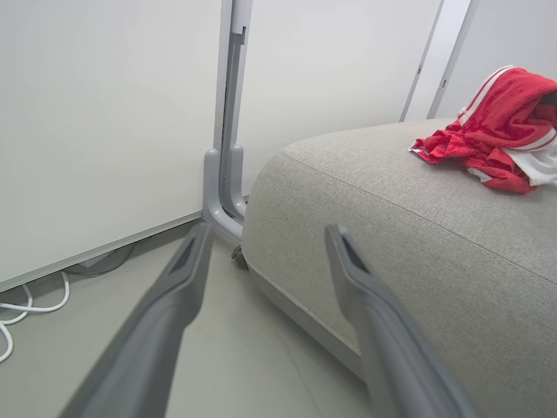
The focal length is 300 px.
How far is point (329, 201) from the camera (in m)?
0.41
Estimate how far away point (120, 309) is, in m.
0.56
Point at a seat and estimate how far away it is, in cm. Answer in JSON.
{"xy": [527, 276], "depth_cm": 28.1}
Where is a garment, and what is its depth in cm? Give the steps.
Pixel: (516, 139)
Edges: (491, 186), (536, 74)
Size in pixels = √((536 − 491)² + (186 − 74)²) = 121 px
Actual size ≈ 14.2 cm
Depth = focal length × actual size ÷ size in pixels = 300 × 14.2 ÷ 121 = 35.2 cm
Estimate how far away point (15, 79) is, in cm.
38.7
